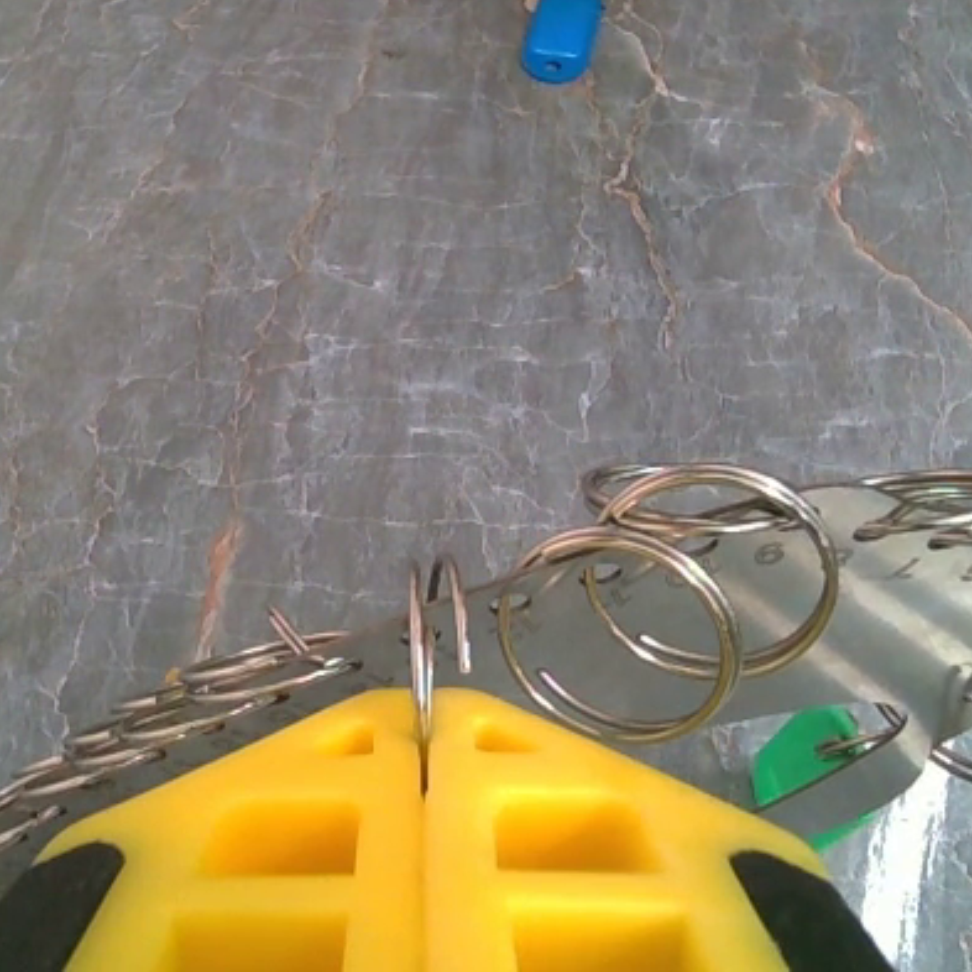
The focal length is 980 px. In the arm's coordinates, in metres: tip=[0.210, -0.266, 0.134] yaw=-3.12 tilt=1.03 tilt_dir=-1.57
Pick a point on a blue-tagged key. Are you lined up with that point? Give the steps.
Blue-tagged key: at (560, 28)
Spot straight below the gripper: (415, 883)
Gap right in the image ≈ 0.048 m
Gap up in the image ≈ 0.247 m
Image right, in the arm's axes = (cos(yaw), sin(yaw)) = (cos(-3.12), sin(-3.12)) = (-1.000, -0.022)
Image up, in the arm's axes = (-sin(yaw), cos(yaw)) = (0.022, -1.000)
Move = gap right · image right + gap up · image up = 0.048 · (-1.000, -0.022) + 0.247 · (0.022, -1.000) = (-0.043, -0.248) m
Goal = tip + move = (0.210, -0.266) + (-0.043, -0.248) = (0.167, -0.514) m
Distance to move = √((-0.043)² + (-0.248)²) = 0.252 m
Lined up (within 0.02 m)? 0.252 ≥ 0.02, so no
